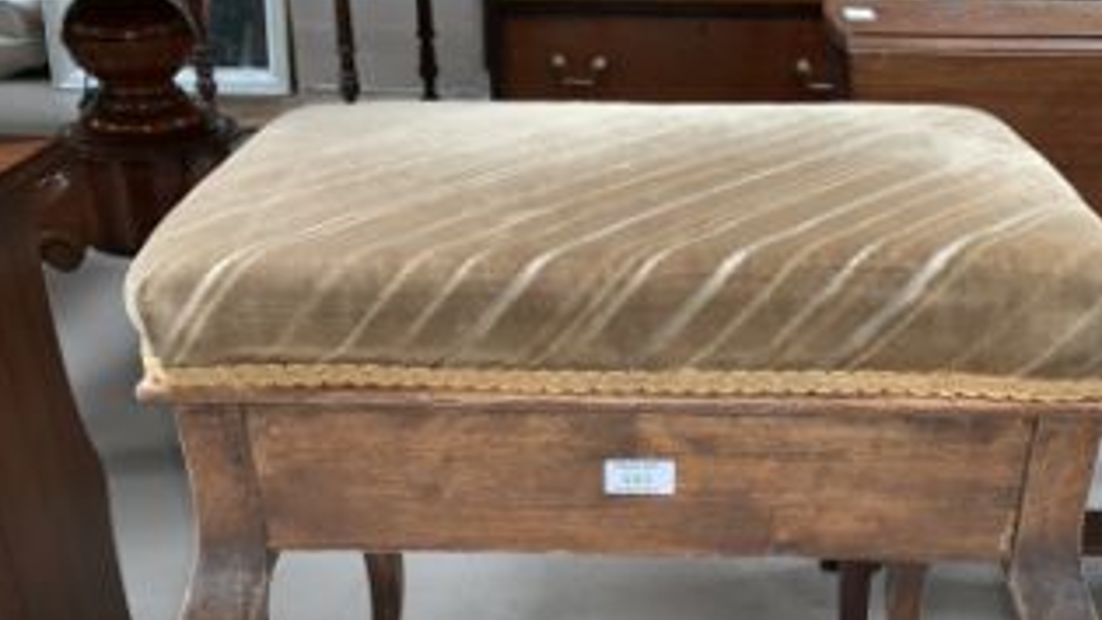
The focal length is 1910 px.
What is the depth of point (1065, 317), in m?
0.948
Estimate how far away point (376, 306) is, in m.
0.948
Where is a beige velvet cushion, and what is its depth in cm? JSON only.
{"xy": [638, 257], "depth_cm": 95.2}
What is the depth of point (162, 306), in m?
0.951
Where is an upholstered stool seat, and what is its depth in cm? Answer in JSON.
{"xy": [638, 380], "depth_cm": 96.9}
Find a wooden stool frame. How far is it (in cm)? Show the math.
Position in the image: (708, 516)
Endpoints: (204, 544), (1079, 558)
Size in pixels = sqrt((1079 - 204)^2 + (558 - 544)^2) = 875 px
Real size: about 46.0 cm
Depth = focal length * real size / size in pixels = 1910 * 46.0 / 875 = 100.4 cm
